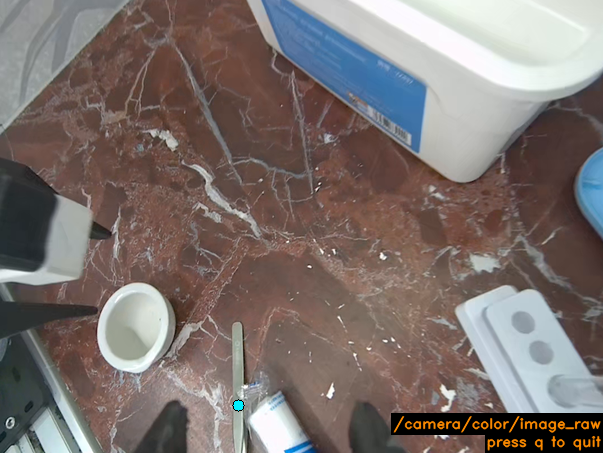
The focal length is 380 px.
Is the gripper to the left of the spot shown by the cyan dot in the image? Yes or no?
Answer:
No
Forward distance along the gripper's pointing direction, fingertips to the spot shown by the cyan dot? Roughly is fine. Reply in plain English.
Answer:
Depth-wise, along the approach, the spot shown by the cyan dot lies in front of the fingers by 150 mm.
